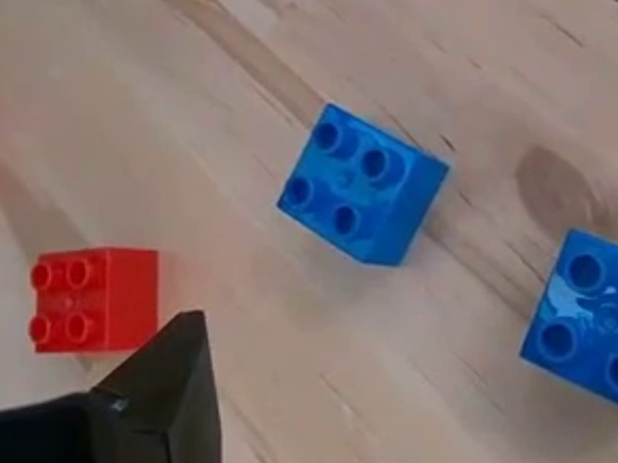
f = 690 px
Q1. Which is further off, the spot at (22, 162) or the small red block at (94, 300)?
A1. spot at (22, 162)

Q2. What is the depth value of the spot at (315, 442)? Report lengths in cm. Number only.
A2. 20.2

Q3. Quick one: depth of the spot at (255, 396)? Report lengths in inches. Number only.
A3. 8.5

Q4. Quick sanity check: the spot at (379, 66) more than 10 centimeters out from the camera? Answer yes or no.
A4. yes

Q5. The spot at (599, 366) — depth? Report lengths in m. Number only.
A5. 0.138

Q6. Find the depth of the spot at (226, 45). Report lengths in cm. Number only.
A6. 23.5

